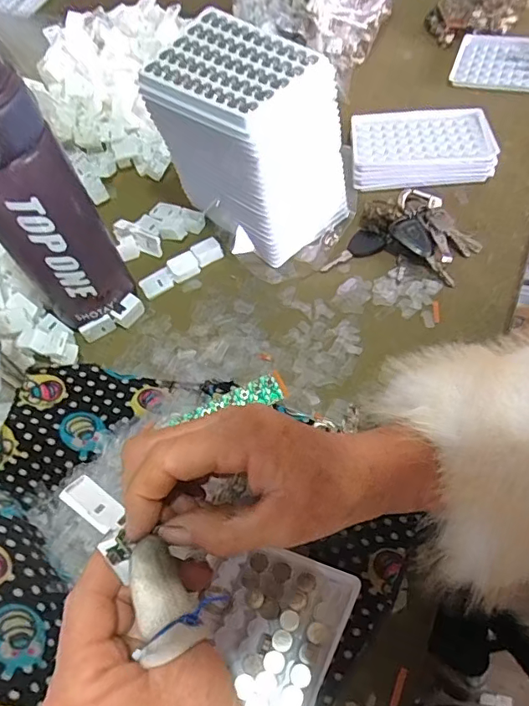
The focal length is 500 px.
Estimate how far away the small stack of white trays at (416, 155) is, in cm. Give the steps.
Edges: (351, 155), (498, 144)
Physical size ≈ 14.3 cm
Size in pixels = √((498 - 351)² + (155 - 144)²) = 147 px
Distance from the camera = focal length × physical size / size in pixels = 500 × 14.3 / 147 = 48.6 cm
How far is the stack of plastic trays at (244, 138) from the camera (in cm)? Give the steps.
Edges: (174, 41), (345, 219)
Physical size ≈ 20.8 cm
Size in pixels = √((345 - 174)² + (219 - 41)²) = 247 px
Distance from the camera = focal length × physical size / size in pixels = 500 × 20.8 / 247 = 42.1 cm
